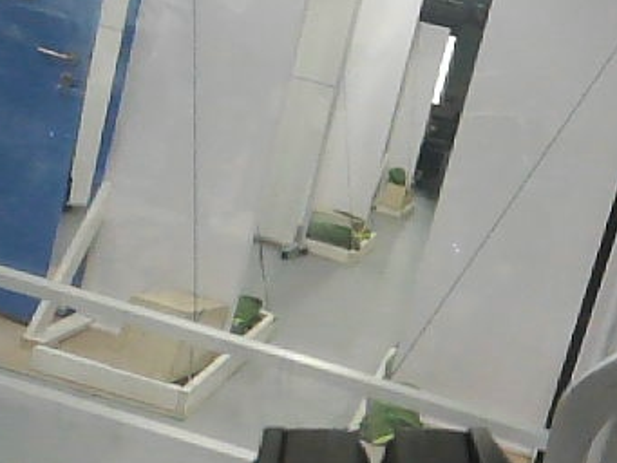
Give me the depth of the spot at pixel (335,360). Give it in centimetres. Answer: 52.9 centimetres.
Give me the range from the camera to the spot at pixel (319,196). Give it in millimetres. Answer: 532 millimetres.
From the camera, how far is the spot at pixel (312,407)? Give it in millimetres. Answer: 532 millimetres.
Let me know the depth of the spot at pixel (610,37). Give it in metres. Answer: 0.495 metres.
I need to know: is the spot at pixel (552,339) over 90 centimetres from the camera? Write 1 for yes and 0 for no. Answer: 0
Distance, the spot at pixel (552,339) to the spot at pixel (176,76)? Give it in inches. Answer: 10.6 inches.
